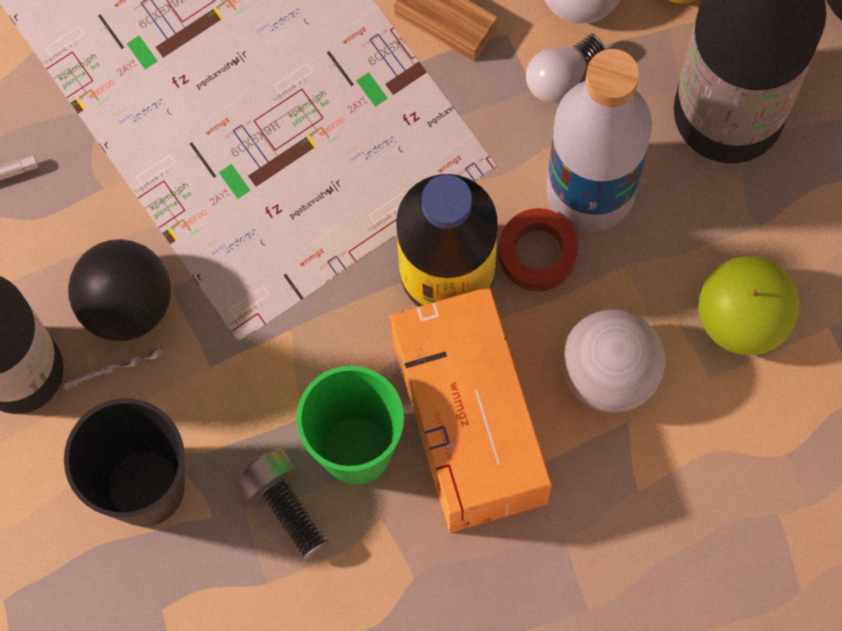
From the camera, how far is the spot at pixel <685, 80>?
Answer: That's 159 centimetres.
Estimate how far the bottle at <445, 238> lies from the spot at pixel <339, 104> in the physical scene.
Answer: About 21 centimetres, straight-line.
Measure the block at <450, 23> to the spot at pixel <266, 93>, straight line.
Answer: Approximately 13 centimetres.
